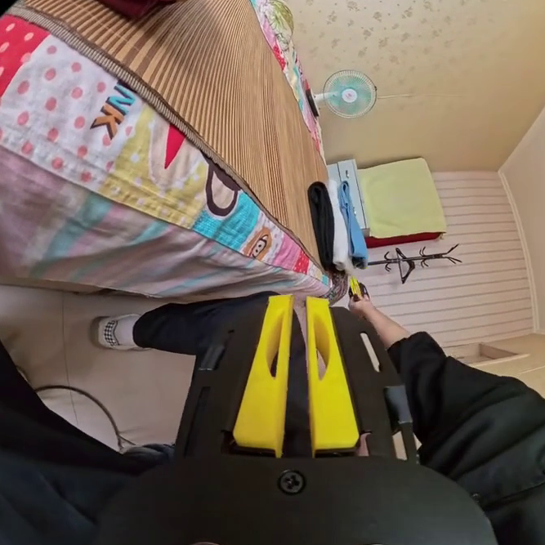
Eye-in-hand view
closer to camera: the point at 508,313 or the point at 194,408?
The point at 194,408.
closer to camera: the point at 499,233 or the point at 155,119?
The point at 155,119.
For the log: distance between the point at 508,313 and the point at 377,235?
210 cm.
distance camera the point at 484,309
208 cm.
Give me the direct distance from the point at 194,408 to the point at 484,309.
337 cm.
Please determine how far apart the point at 155,119 and the point at 381,254 are.
288 cm.
Is the point at 377,235 nearer than 540 cm to the camera or not? True or false?
True.
i need the depth for the point at 381,254
267 cm.
